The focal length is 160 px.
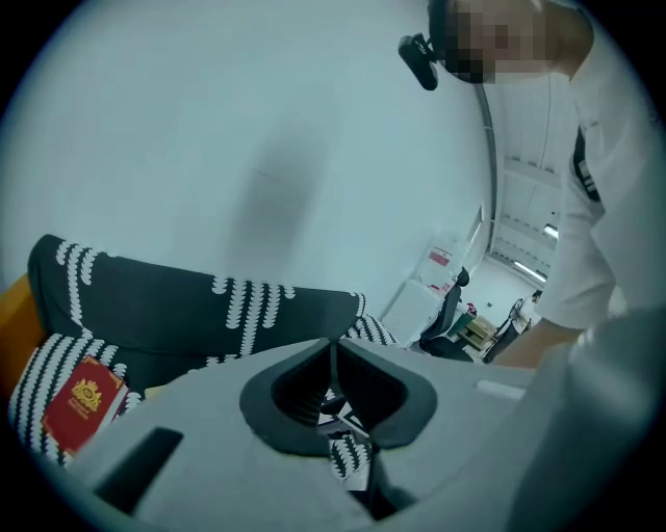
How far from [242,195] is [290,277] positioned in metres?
0.366

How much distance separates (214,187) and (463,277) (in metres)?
1.984

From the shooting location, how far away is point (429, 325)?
4.561ft

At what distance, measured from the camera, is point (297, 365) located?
73 millimetres

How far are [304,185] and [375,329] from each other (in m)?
0.837

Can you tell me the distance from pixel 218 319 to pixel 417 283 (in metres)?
1.346

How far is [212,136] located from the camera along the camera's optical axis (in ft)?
0.976

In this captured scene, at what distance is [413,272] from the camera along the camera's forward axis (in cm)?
128.0

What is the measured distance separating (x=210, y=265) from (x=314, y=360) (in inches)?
21.49

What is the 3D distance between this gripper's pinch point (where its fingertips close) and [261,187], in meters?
0.501

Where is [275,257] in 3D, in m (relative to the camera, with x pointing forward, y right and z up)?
(0.572, -0.218, 0.024)

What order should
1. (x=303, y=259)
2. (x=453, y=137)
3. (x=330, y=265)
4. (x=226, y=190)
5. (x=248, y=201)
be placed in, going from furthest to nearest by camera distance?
(x=453, y=137)
(x=330, y=265)
(x=303, y=259)
(x=248, y=201)
(x=226, y=190)

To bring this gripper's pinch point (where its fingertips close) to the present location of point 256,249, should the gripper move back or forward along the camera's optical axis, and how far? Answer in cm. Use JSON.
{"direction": "forward", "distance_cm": 41.2}

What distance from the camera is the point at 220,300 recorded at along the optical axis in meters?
0.455

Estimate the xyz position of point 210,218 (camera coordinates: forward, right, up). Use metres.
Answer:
(0.399, -0.372, 0.137)

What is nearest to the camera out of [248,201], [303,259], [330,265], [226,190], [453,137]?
[226,190]

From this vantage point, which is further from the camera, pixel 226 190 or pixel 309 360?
pixel 226 190

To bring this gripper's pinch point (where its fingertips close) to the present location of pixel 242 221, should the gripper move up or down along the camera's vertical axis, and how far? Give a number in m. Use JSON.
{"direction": "up", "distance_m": 0.188}

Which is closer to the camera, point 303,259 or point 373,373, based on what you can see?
point 373,373

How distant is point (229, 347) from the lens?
502 millimetres

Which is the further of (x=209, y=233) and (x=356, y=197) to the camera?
(x=356, y=197)

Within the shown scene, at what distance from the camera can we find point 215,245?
1.441 feet

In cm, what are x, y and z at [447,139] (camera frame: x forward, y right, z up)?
(80.1, 82.5, 89.4)

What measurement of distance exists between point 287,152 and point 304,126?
0.352 ft

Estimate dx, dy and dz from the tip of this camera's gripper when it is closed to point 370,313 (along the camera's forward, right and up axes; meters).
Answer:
(1.068, 0.287, -0.336)

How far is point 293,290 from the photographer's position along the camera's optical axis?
65.5 cm

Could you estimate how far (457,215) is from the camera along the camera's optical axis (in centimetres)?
137.9
